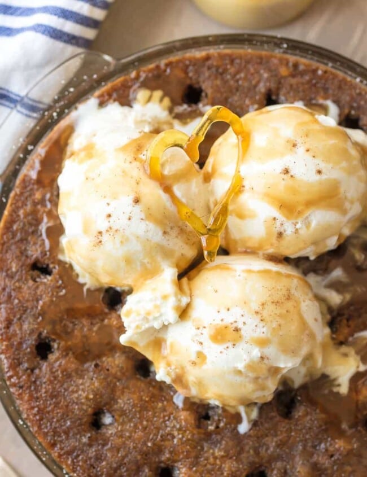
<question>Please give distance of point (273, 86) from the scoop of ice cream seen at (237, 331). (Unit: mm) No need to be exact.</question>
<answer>131</answer>
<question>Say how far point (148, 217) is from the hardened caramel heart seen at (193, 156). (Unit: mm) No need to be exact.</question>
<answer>34</answer>
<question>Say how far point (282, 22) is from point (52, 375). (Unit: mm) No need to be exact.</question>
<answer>228</answer>
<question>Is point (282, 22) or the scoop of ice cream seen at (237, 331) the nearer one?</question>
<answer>scoop of ice cream seen at (237, 331)</answer>
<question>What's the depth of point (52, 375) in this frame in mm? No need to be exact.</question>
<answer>478</answer>
